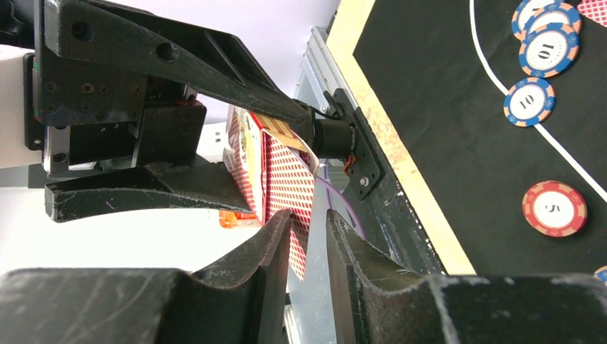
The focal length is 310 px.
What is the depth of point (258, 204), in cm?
18.2
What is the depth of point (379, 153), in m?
0.45
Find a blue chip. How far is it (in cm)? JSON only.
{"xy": [549, 50], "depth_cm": 23.6}
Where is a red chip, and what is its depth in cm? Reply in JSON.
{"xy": [555, 211], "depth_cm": 22.8}
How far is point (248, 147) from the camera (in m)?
0.18
